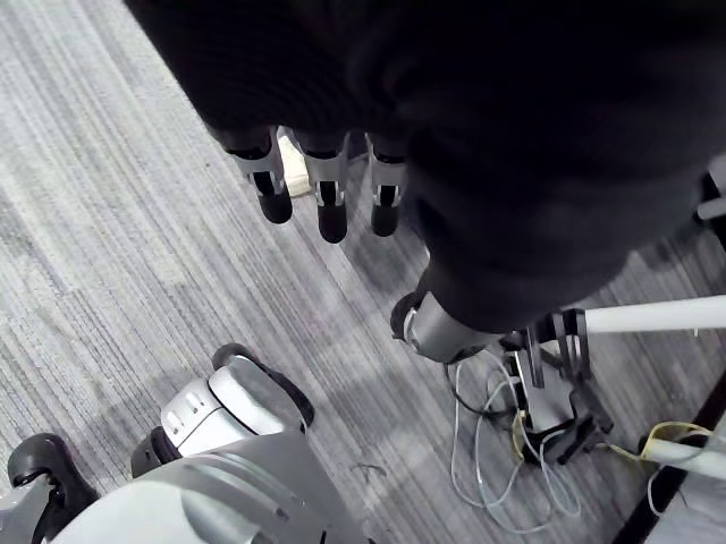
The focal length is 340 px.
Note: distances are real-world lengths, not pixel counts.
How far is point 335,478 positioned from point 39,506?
37.7cm

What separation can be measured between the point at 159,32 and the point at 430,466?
27.54 inches

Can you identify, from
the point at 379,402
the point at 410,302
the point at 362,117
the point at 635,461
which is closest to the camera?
the point at 362,117

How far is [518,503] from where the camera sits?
0.69 meters

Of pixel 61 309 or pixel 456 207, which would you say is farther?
pixel 61 309

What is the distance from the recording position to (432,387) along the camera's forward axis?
2.159 ft

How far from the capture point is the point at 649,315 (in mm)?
674

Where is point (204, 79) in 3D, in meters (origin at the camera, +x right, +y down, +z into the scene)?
(-0.035, -0.043, 0.071)

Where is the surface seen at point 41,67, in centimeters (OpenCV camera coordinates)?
(-49.3, -32.7, 49.6)

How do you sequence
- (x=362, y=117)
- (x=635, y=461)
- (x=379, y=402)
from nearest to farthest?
1. (x=362, y=117)
2. (x=379, y=402)
3. (x=635, y=461)

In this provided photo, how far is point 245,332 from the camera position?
0.55 meters

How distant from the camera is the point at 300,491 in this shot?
0.625ft

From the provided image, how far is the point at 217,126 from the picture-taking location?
0.09 m

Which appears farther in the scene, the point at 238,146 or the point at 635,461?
the point at 635,461

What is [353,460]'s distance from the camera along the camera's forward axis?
580 millimetres

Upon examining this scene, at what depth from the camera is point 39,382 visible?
0.44 meters

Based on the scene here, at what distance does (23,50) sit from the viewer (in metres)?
0.49

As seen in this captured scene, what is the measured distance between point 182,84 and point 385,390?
59.8cm

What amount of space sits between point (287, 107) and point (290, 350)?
0.53 meters

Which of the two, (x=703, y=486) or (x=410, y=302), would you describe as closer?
(x=410, y=302)

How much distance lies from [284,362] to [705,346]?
123.1cm

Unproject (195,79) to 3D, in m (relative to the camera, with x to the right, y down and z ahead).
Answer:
(-0.037, -0.043, 0.072)

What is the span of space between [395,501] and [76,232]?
0.66 m
